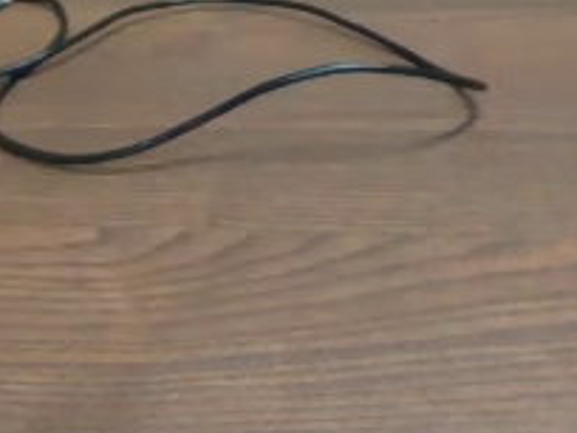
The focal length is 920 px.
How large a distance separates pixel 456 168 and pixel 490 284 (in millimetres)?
87

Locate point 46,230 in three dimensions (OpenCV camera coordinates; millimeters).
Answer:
(-107, 6, 405)

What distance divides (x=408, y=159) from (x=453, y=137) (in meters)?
0.034

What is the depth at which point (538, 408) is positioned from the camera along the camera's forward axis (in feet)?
1.075

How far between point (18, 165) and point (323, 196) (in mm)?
151

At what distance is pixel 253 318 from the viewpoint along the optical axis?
1.186 feet

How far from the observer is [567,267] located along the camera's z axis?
0.389 m

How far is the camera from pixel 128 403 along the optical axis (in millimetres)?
326

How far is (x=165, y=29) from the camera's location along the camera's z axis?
1.888 ft

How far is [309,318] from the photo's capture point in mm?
362

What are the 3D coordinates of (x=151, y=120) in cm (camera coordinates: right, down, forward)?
(-7.3, -5.1, 48.2)

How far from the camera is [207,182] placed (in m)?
0.436

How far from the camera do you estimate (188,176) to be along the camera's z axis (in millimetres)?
440

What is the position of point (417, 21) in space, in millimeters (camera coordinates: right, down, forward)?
(83, -127, 589)

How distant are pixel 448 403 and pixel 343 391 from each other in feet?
0.119

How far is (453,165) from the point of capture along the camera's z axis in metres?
0.453
